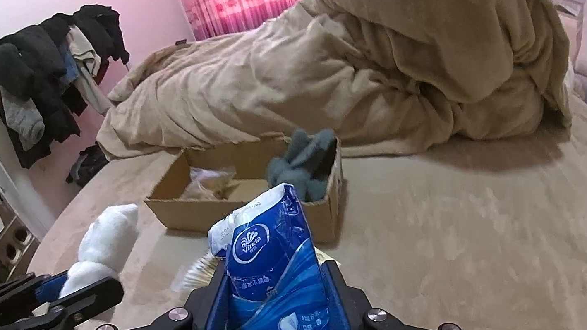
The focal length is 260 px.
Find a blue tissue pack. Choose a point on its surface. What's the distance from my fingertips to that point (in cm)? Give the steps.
Where the fingertips would meet: at (279, 270), depth ≈ 12.9 cm
Blue tissue pack: at (279, 307), depth ≈ 9.8 cm
Ahead = object depth - fingertip depth = 9.8 - 12.9 = -3.1 cm
Right of the fingertips ≈ 0.0 cm
Down from the fingertips ≈ 0.7 cm
Straight-line distance = √(ahead² + right² + down²) = √((-3.1)² + 0.0² + 0.7²) = 3.2 cm
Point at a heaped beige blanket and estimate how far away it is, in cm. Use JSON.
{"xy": [428, 39], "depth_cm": 24.5}
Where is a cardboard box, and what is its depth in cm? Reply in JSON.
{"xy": [249, 157], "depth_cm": 37.6}
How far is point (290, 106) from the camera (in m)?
0.381
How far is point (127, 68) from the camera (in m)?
1.613
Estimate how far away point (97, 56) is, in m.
1.146
